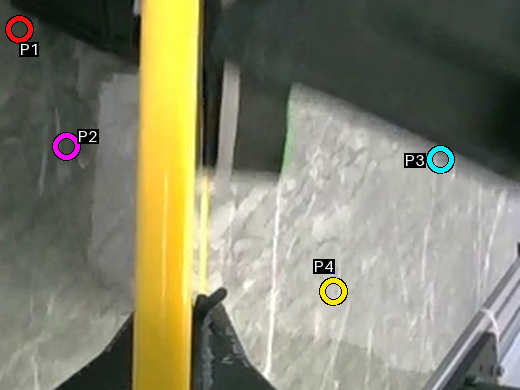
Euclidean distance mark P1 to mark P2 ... 0.043 metres.
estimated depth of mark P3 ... 0.598 metres.
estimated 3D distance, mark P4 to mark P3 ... 0.200 metres.
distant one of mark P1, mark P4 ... Mark P4.
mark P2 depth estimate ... 0.266 metres.
